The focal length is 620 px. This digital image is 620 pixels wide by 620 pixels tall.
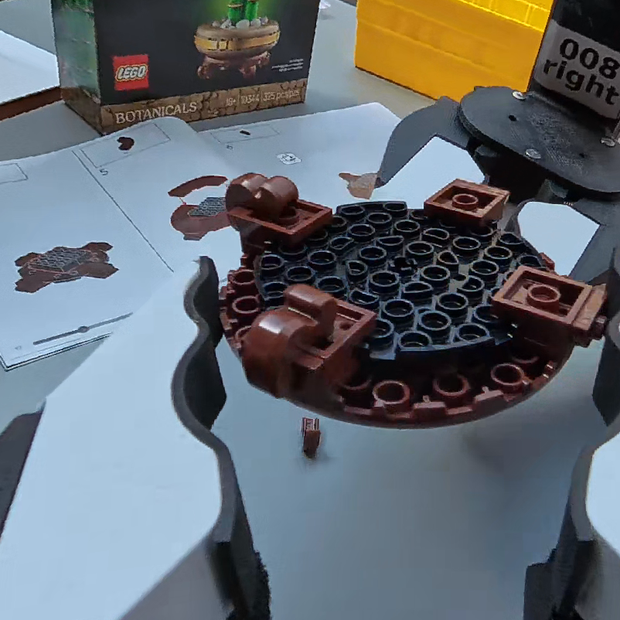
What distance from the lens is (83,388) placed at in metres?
0.100

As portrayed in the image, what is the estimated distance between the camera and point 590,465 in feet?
0.243

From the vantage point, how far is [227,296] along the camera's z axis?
135 millimetres

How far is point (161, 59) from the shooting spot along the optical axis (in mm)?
475

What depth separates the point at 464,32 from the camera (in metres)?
0.585
